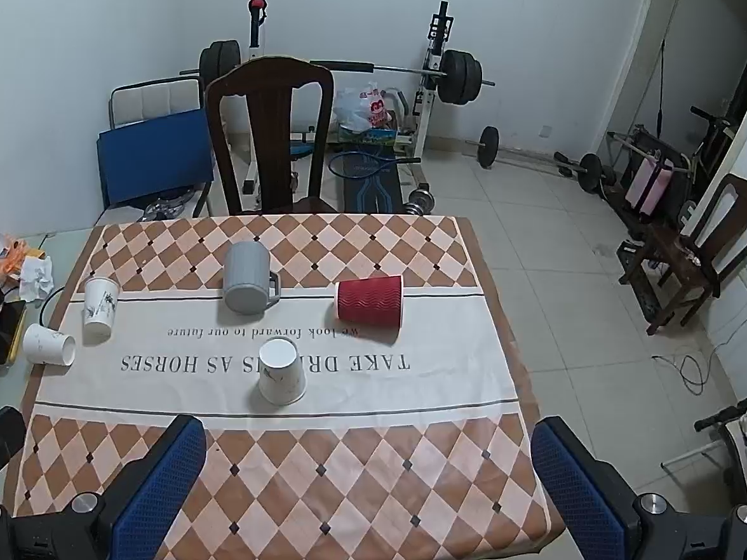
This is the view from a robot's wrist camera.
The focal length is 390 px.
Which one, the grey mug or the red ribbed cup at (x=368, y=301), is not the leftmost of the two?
the red ribbed cup
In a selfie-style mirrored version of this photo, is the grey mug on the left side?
no
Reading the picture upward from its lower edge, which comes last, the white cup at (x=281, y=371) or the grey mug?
the grey mug
